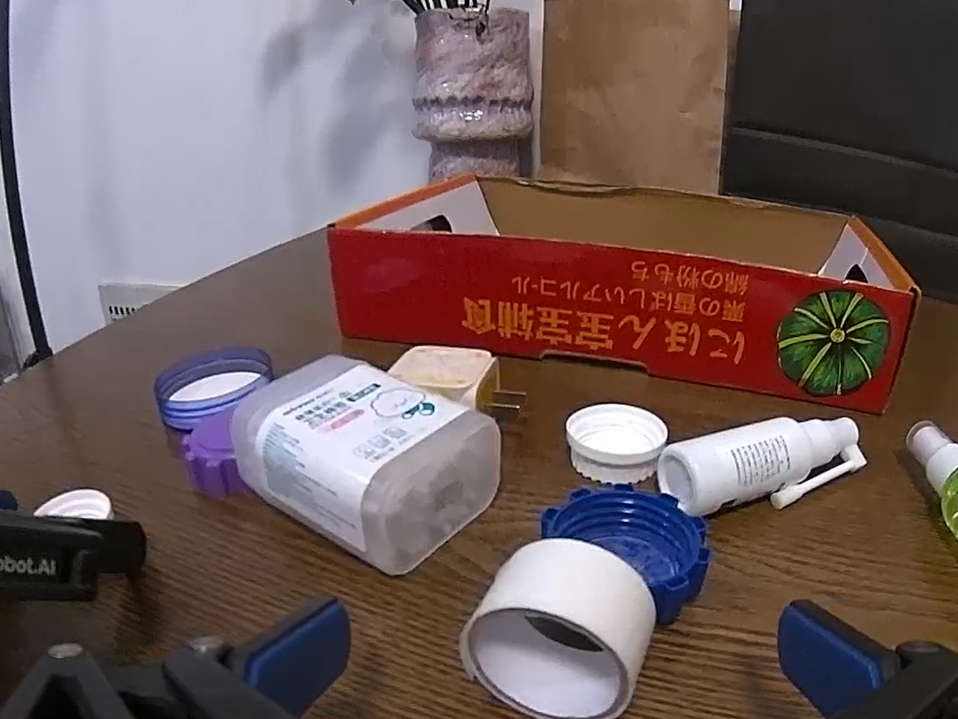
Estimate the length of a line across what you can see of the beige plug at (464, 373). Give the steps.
Real span: about 5.7 cm
Opposite edges: (406, 351), (524, 397)
Span in pixels = sqrt((524 - 406)^2 + (397 - 351)^2) = 127 px
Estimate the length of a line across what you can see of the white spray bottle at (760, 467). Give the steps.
Real span: about 2.9 cm
Opposite edges: (749, 423), (767, 496)
Span in pixels = sqrt((767 - 749)^2 + (496 - 423)^2) = 75 px
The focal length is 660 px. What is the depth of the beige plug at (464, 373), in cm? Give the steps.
Distance from the camera = focal length * real span / span in pixels = 660 * 5.7 / 127 = 29.6 cm
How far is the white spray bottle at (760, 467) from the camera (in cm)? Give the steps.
Distance from the camera = focal length * real span / span in pixels = 660 * 2.9 / 75 = 25.5 cm
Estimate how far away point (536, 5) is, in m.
0.632
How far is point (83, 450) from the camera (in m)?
0.270
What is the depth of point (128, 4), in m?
0.750
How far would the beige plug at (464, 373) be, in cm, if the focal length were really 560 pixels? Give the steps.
Distance from the camera = focal length * real span / span in pixels = 560 * 5.7 / 127 = 25.1 cm
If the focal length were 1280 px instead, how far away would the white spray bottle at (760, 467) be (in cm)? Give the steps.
Distance from the camera = focal length * real span / span in pixels = 1280 * 2.9 / 75 = 49.5 cm
